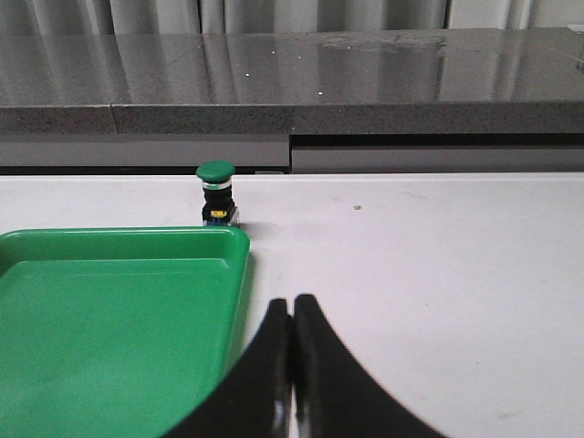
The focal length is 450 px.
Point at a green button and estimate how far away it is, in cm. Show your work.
Pixel: (213, 171)
Edge pixels: (196, 172), (234, 172)
Apparent span = 234 - 196 = 38 px
True span ≈ 3.7 cm
Depth = focal length · true span / apparent span = 450 · 3.7 / 38 = 43.8 cm
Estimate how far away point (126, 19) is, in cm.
112.7
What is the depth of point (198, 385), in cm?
31.2
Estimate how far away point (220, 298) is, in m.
0.39
